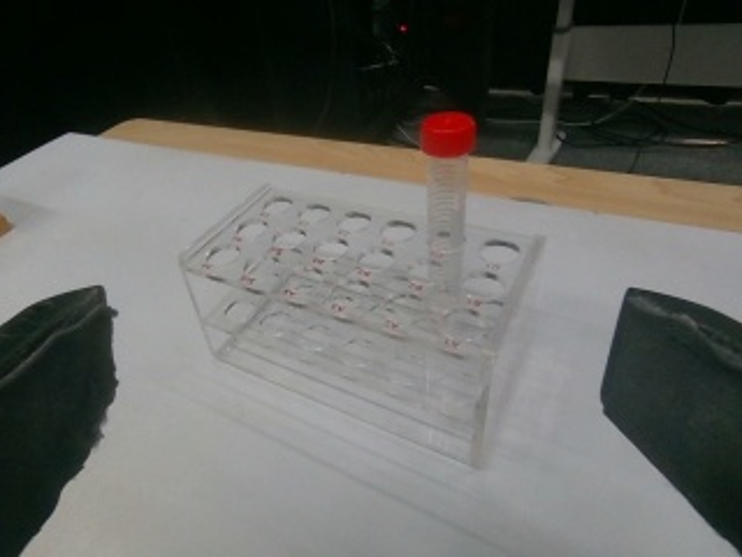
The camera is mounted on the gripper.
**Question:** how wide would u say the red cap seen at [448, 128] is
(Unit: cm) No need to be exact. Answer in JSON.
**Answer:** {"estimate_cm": 2}

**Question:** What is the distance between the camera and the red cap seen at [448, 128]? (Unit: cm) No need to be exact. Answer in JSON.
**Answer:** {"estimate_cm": 19}

